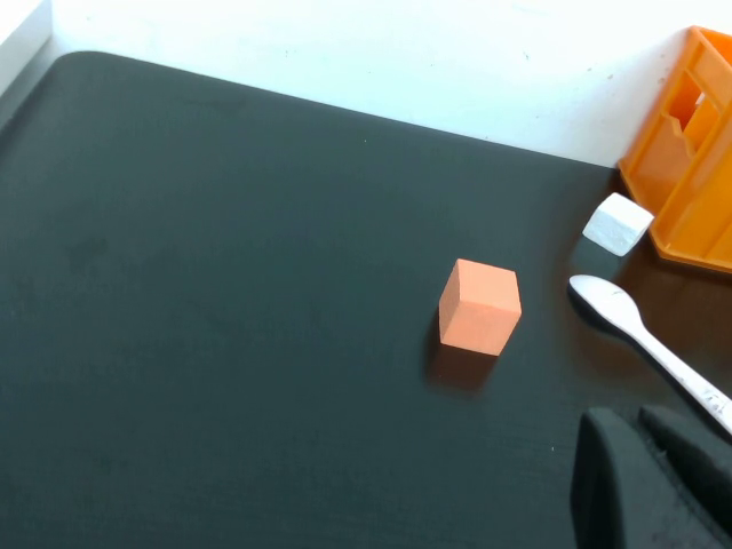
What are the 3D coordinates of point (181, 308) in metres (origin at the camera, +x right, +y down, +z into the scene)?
(-0.097, 0.013, 0.375)

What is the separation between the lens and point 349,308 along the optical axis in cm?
40.9

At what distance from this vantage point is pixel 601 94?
0.594 metres

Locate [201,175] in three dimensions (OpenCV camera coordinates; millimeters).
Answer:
(-109, -75, 474)

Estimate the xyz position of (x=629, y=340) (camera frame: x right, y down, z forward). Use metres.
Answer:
(0.175, 0.036, 0.453)

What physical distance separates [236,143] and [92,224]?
143mm

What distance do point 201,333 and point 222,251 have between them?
0.234 feet

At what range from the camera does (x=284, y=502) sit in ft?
0.995

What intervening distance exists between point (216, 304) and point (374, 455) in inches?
4.84

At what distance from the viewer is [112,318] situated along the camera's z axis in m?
0.359

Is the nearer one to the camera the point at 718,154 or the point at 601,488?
the point at 601,488

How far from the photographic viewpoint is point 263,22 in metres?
0.559

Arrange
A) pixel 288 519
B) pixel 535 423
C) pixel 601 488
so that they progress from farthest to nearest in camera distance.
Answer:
pixel 535 423
pixel 288 519
pixel 601 488

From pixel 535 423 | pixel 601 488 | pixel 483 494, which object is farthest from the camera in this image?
pixel 535 423

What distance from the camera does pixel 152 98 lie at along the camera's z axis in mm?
534

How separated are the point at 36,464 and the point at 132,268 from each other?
131 mm

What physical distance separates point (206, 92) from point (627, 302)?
0.361 m

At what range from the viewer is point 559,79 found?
0.586m

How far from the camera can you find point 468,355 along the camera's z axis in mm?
404

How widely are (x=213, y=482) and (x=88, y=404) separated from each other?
0.226 feet

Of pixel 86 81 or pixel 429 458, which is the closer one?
pixel 429 458

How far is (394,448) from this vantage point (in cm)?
34.0

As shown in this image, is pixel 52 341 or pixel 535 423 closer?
pixel 52 341
